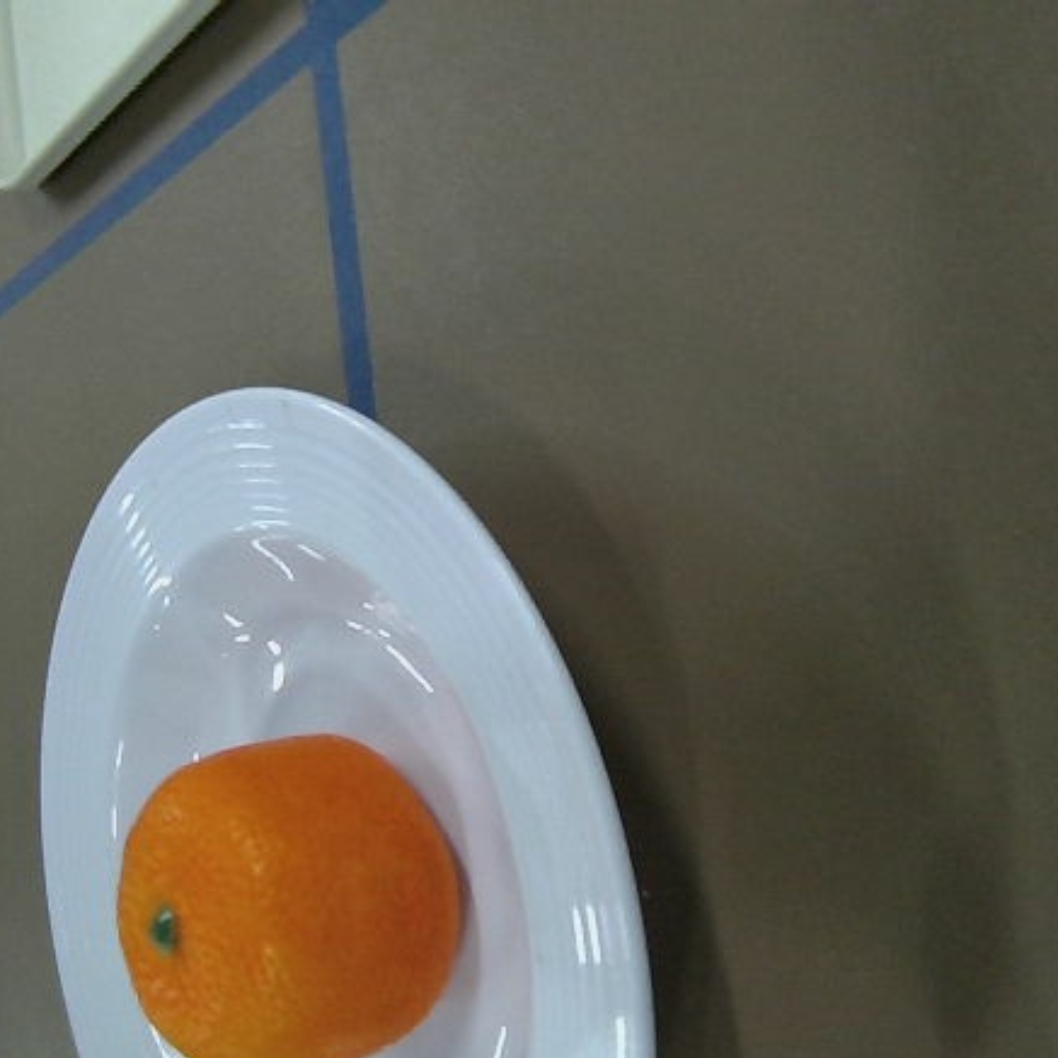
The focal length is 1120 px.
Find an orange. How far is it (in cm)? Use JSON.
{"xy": [291, 884], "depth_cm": 20.6}
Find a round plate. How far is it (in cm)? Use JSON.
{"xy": [282, 579], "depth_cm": 26.0}
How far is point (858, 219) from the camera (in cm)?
17.4
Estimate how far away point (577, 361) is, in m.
0.218
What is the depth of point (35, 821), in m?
0.431
